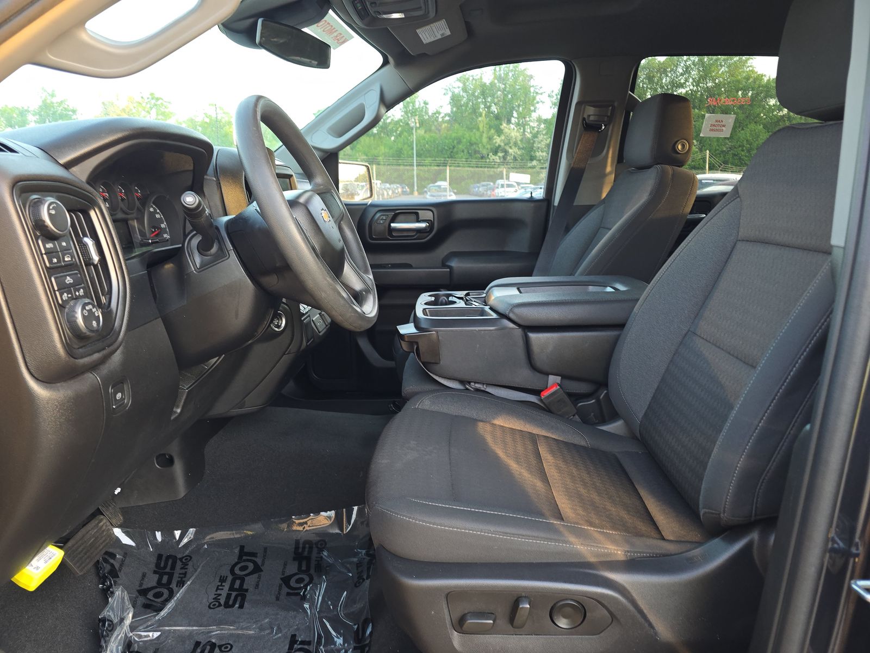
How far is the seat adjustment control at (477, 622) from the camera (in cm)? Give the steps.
Edges: (458, 622), (494, 622)
Physical span ≈ 4.5 cm
Span in the image = 494 − 458 = 36 px
Focal length ≈ 580 px
Depth = focal length × physical span / span in the image = 580 × 4.5 / 36 = 72.5 cm
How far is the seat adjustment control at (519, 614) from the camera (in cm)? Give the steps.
Edges: (524, 596), (517, 628)
Physical span ≈ 4.1 cm
Span in the image = √((524 − 517)² + (628 − 596)²) = 33 px
Depth = focal length × physical span / span in the image = 580 × 4.1 / 33 = 72.1 cm
